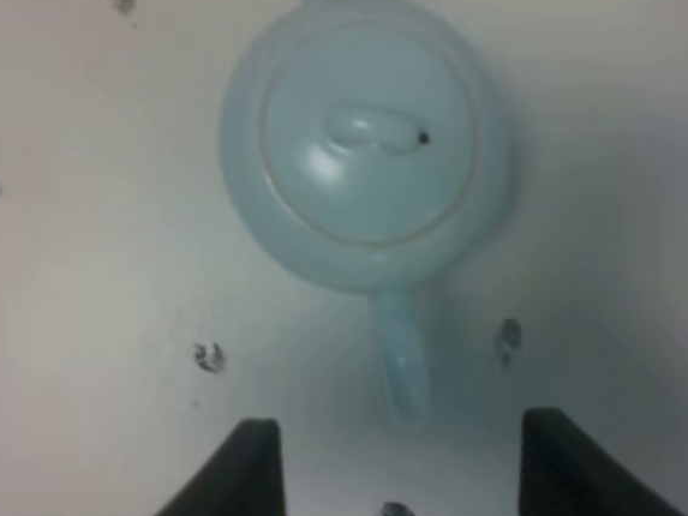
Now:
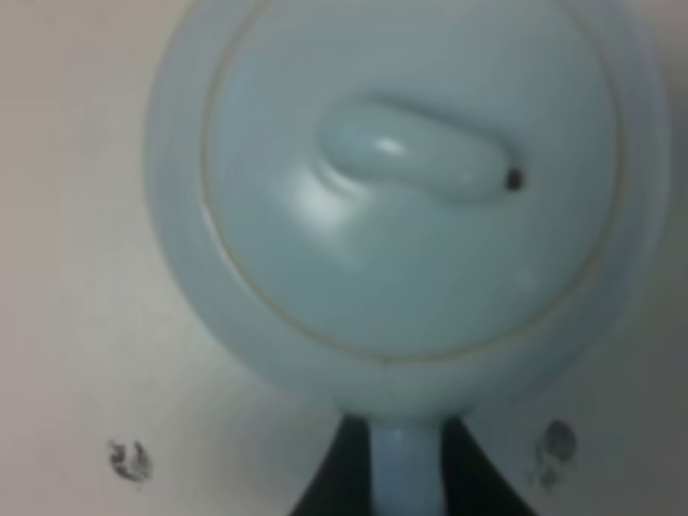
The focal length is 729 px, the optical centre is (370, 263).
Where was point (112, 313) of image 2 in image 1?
[194, 249]
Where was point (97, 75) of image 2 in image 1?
[186, 78]
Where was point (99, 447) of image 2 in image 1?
[184, 347]
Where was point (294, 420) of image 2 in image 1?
[328, 323]
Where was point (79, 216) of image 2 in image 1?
[170, 179]
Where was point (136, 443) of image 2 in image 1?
[214, 344]
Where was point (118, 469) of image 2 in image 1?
[200, 364]
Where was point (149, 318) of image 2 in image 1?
[221, 252]
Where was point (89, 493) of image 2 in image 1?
[177, 382]
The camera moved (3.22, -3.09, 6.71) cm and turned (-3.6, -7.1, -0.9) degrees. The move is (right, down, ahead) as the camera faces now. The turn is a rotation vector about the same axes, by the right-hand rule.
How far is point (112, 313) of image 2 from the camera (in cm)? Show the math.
In image 1: (194, 249)
Lens distortion: small
Corrected for the turn = (194, 249) rotated by (3.6, 7.1, 0.9) degrees = (287, 202)
Shift in x = 287 - 112 = 175 px
Pixels from centre = 287 - 370 = -83 px
Depth = (focal length * move right - pixels from centre * move ahead) / shift = (729 * 3.22 - (-83) * 6.71) / 175 = (2347.38 - (-556.93)) / 175 = 2904.31 / 175 = 16.6 cm
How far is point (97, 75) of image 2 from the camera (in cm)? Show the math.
In image 1: (186, 78)
Lens distortion: small
Corrected for the turn = (186, 78) rotated by (3.6, 7.1, 0.9) degrees = (280, 31)
Shift in x = 280 - 97 = 183 px
Pixels from centre = 280 - 370 = -90 px
Depth = (focal length * move right - pixels from centre * move ahead) / shift = (729 * 3.22 - (-90) * 6.71) / 183 = (2347.38 - (-603.9)) / 183 = 2951.28 / 183 = 16.1 cm
